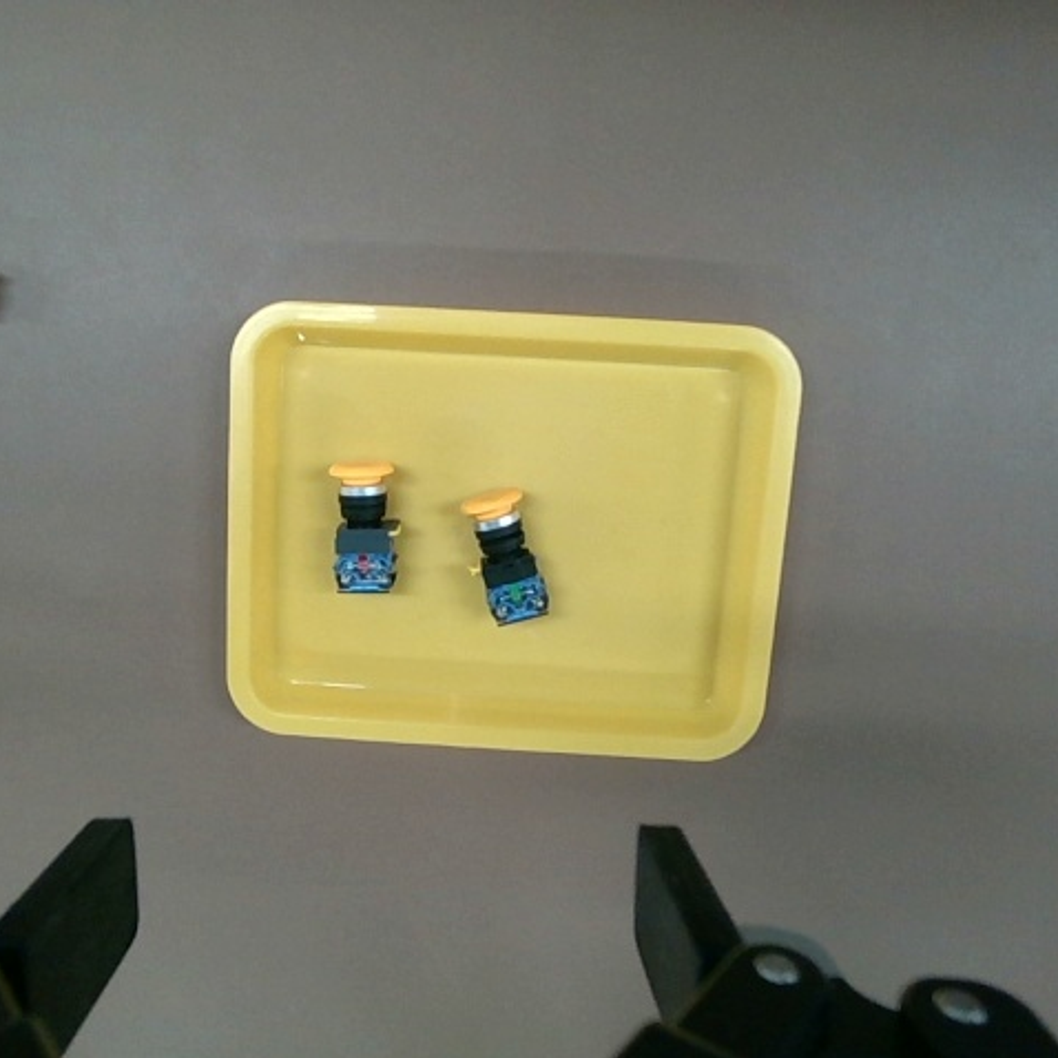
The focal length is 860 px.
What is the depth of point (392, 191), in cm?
50.8
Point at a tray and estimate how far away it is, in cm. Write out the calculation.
Position in the image: (647, 432)
Edge pixels: (229, 515), (781, 546)
Apparent size = √((781 − 229)² + (546 − 515)²) = 553 px
True size ≈ 33.1 cm
Distance from the camera = focal length × true size ÷ apparent size = 860 × 33.1 ÷ 553 = 51.5 cm
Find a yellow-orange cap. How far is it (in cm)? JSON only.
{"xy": [499, 503], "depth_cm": 50.7}
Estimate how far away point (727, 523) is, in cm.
53.3
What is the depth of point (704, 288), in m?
0.511
